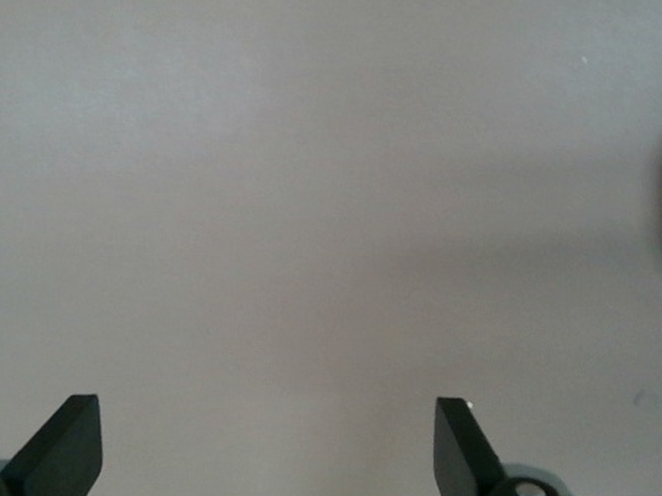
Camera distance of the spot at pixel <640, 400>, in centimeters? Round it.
about 66 cm
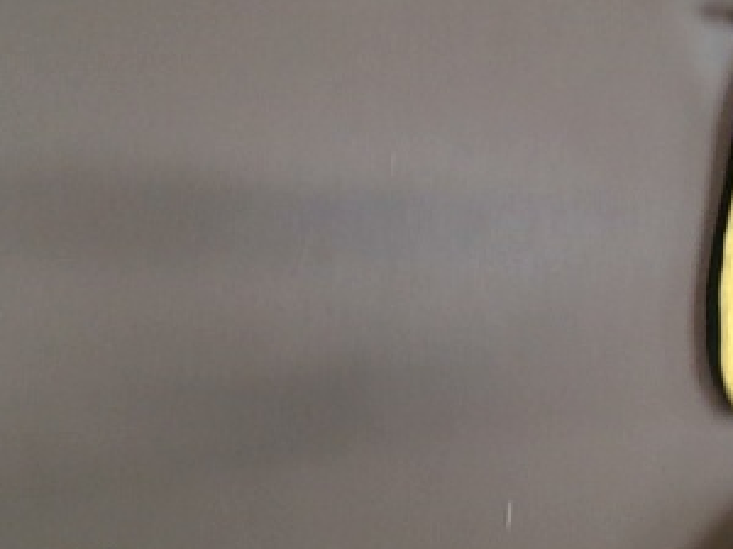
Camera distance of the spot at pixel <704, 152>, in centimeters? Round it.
about 50 cm
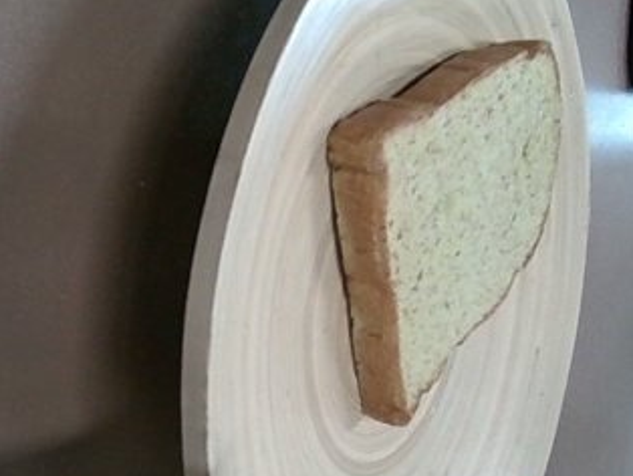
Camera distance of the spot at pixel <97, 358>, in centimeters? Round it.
about 20 cm
